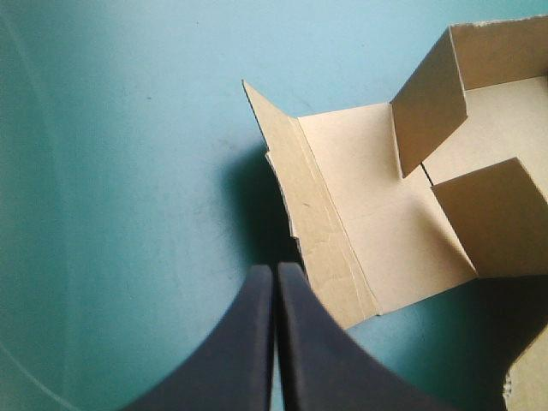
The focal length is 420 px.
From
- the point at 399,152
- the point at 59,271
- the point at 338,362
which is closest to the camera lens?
the point at 338,362

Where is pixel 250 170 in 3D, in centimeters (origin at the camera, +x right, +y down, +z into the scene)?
(-1.6, -1.1, 34.3)

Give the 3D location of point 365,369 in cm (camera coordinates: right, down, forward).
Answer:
(1.5, 3.0, 6.9)

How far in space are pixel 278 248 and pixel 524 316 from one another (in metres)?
0.206

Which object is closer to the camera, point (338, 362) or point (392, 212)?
point (338, 362)

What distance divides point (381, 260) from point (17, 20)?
1.158 feet

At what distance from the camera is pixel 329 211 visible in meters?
0.323

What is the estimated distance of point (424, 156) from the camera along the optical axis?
1.063 ft

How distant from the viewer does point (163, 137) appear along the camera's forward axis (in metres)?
0.337

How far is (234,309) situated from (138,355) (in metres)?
0.208

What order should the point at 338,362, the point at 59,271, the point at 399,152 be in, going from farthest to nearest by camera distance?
the point at 399,152
the point at 59,271
the point at 338,362

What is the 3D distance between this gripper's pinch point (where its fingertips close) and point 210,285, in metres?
0.186

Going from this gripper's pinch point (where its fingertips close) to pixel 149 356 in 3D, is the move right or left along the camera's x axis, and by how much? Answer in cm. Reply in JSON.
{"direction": "left", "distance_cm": 7.8}

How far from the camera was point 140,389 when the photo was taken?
0.260 metres

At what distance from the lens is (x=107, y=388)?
256 mm

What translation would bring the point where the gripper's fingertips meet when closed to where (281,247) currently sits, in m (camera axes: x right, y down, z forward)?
(0.007, 0.017, 0.200)

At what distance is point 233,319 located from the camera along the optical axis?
0.284 feet

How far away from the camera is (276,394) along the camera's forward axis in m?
0.276

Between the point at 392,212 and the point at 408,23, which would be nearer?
the point at 392,212

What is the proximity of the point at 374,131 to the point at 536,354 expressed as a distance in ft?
0.690

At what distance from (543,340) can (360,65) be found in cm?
28.4

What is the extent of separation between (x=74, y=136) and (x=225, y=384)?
0.298 m

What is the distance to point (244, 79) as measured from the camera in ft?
1.250

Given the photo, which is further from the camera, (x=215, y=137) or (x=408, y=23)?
(x=408, y=23)

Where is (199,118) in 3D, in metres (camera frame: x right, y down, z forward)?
(-0.059, -0.055, 0.352)

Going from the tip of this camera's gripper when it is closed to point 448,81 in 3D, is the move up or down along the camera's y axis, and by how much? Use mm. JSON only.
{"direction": "up", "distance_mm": 101}

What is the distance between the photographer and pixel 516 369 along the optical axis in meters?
0.217
